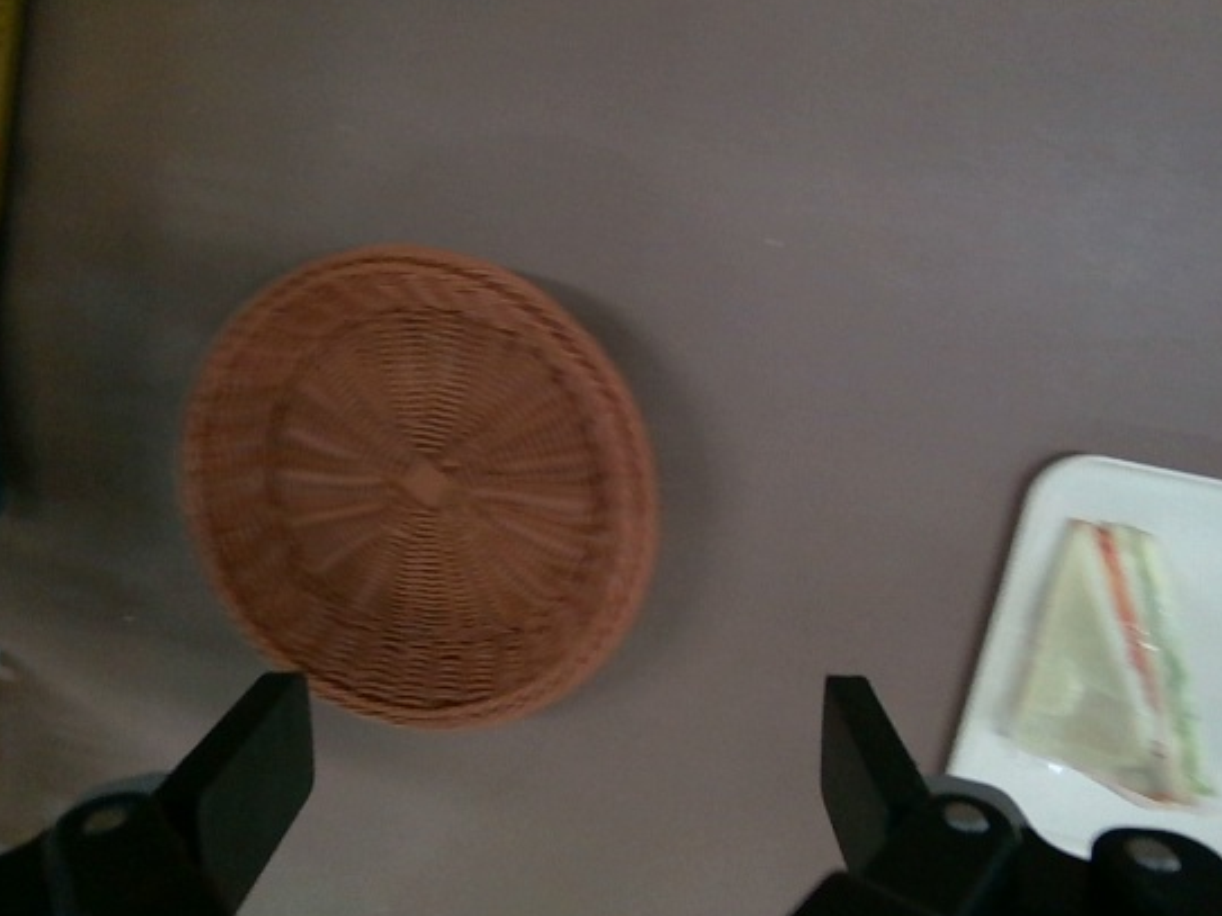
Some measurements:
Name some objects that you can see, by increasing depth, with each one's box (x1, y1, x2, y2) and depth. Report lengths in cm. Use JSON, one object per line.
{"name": "wrapped sandwich", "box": [1010, 520, 1213, 806], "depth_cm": 52.6}
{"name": "brown wicker basket", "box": [182, 248, 657, 727], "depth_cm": 54.8}

